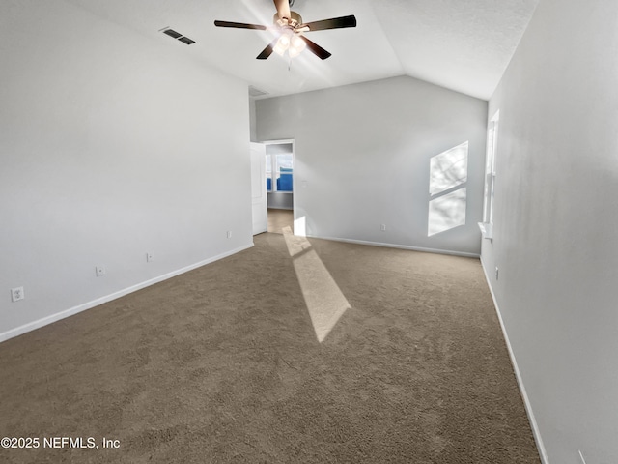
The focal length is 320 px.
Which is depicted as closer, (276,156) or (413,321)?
(413,321)

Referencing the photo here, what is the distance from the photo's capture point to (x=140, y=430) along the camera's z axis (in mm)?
1757

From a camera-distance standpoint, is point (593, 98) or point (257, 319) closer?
point (593, 98)

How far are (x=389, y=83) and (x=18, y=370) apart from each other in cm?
593

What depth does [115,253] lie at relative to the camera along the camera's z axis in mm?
3648

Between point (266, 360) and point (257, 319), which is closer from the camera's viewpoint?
point (266, 360)

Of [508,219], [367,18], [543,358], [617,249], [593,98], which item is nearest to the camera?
[617,249]

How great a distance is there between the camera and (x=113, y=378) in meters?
2.22

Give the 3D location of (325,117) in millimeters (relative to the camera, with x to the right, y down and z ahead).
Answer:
(328, -2218, 6254)

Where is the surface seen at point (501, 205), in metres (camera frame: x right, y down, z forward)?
(1.94, -0.27, 3.24)

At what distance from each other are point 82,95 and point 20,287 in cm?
191

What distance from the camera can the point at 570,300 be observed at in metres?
1.31

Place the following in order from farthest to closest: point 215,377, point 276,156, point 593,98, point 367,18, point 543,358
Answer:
point 276,156 → point 367,18 → point 215,377 → point 543,358 → point 593,98

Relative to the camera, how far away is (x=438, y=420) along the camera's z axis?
1.80 meters

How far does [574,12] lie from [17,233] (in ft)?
13.3

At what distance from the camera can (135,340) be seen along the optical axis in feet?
8.95

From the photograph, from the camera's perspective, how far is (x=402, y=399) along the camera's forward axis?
77.6 inches

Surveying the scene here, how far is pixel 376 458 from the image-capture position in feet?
5.13

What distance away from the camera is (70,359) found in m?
2.47

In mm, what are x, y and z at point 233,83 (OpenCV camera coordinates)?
(-1244, -2433, 5297)

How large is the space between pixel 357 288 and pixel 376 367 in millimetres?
1608

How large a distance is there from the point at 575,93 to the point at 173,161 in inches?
166

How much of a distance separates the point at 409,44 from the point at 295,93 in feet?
10.3
